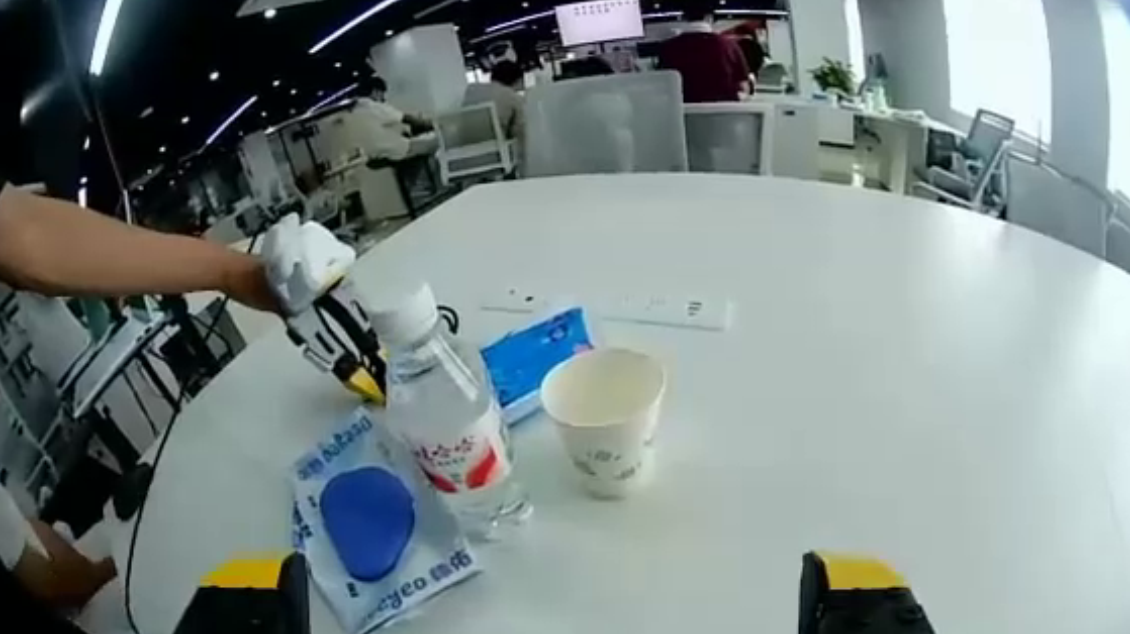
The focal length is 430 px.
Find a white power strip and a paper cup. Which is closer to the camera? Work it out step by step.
White power strip: at (639, 309), depth ~ 47.3 cm
Paper cup: at (603, 392), depth ~ 26.5 cm
Depths: 26.5 < 47.3
Closer to the camera: paper cup
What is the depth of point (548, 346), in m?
0.405
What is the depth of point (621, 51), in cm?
256.6
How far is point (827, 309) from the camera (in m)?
0.406
